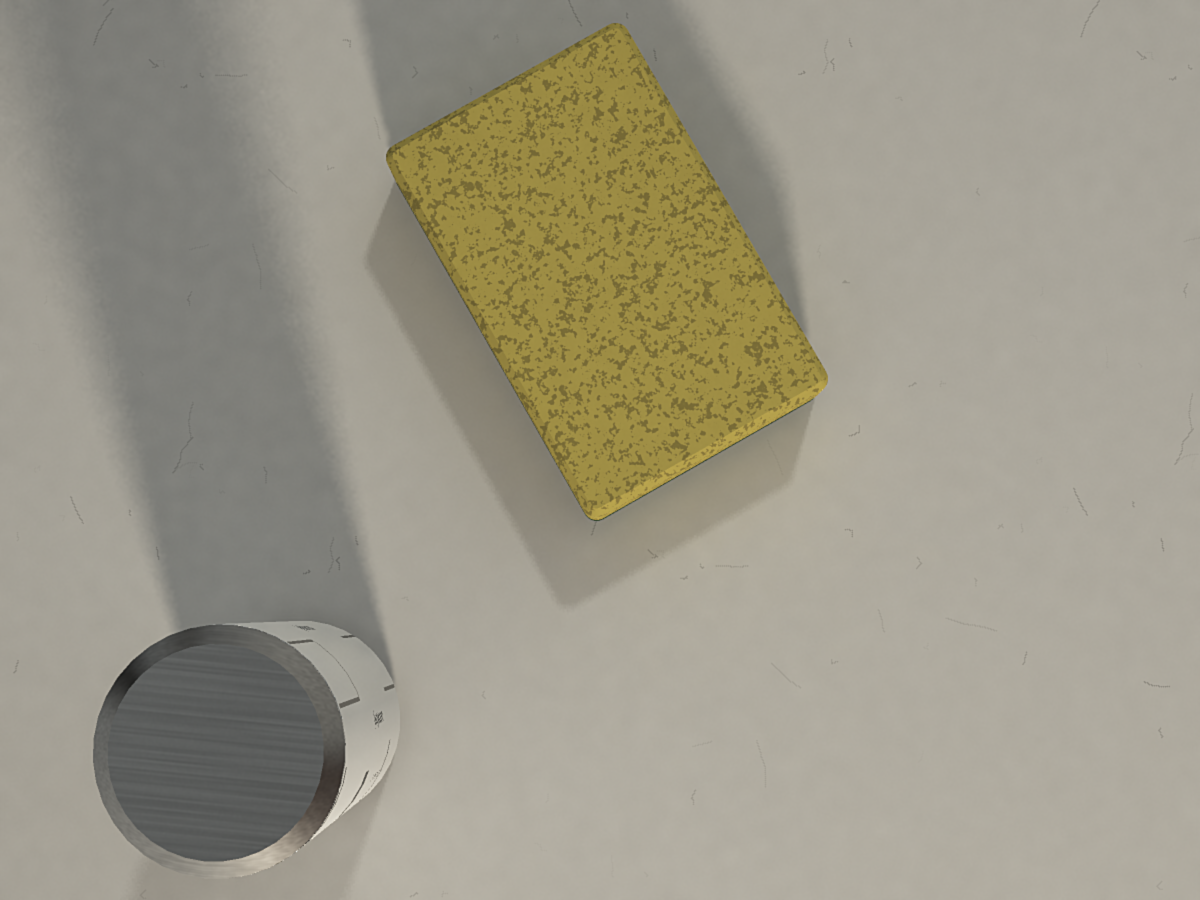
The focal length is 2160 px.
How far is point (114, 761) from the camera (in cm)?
44.9
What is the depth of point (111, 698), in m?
0.452
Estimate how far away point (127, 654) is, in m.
0.584
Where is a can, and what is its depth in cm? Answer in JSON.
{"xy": [242, 742], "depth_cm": 44.9}
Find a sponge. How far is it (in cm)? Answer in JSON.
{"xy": [606, 271], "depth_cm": 56.1}
